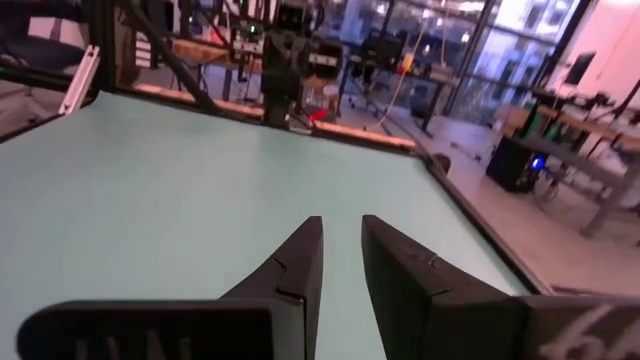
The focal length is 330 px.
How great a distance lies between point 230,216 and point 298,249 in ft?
1.159

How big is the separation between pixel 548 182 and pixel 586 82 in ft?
4.745

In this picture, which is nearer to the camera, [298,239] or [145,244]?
[298,239]

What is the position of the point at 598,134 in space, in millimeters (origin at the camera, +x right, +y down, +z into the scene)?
(2466, -381, 2824)

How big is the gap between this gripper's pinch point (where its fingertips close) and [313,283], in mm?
39

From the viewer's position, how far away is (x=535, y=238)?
2.467m

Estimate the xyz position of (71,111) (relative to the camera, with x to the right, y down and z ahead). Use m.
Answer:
(-0.440, -0.119, 0.577)

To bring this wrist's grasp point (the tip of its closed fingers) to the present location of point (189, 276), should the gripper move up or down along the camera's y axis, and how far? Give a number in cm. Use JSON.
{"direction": "down", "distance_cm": 7.7}

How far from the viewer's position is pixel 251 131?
27.48 inches

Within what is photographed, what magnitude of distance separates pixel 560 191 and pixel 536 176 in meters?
0.439

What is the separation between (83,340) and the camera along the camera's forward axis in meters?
0.035

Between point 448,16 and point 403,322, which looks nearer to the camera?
point 403,322

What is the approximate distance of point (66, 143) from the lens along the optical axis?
48.2cm

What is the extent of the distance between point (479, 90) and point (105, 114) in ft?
14.588

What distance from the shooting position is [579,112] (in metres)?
3.001

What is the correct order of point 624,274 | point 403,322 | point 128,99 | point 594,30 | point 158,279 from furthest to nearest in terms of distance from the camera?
point 594,30 > point 624,274 > point 128,99 > point 158,279 > point 403,322

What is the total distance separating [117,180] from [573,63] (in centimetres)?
493.9

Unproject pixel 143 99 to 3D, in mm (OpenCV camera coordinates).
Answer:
(-377, -170, 700)

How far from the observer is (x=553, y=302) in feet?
0.119

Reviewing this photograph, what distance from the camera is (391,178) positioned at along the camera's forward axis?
0.645 metres

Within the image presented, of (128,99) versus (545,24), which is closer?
(128,99)

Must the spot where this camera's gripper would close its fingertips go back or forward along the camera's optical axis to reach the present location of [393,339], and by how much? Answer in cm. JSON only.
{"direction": "back", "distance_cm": 3.2}

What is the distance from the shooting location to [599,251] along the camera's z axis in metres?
2.521

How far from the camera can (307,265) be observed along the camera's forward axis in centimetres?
7.1

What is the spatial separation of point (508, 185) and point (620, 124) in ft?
3.272

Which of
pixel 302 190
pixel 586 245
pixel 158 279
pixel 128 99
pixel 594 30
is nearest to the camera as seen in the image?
pixel 158 279

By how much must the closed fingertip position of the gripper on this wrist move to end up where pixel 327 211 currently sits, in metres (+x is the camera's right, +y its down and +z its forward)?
(0.004, 0.031, 0.369)
